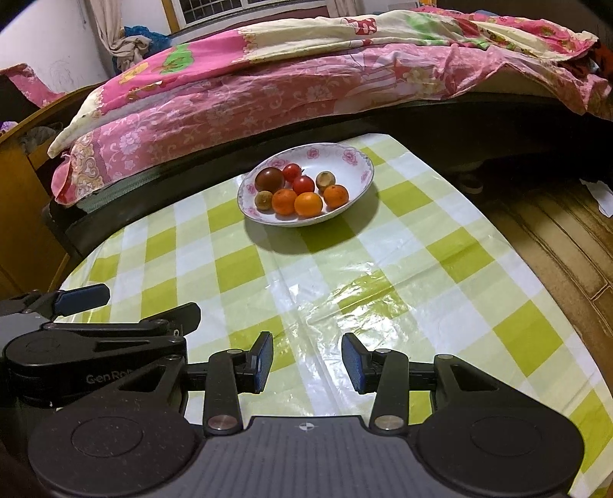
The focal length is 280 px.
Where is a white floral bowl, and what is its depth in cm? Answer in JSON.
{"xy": [352, 168], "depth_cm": 38.1}
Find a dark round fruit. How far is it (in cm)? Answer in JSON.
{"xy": [269, 179], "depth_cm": 36.9}
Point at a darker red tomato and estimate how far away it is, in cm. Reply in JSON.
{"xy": [303, 184], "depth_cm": 35.5}
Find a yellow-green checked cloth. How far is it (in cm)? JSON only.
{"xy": [412, 270], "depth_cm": 27.4}
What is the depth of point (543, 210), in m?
0.656
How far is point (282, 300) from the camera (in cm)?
28.7
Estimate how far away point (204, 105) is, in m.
0.381
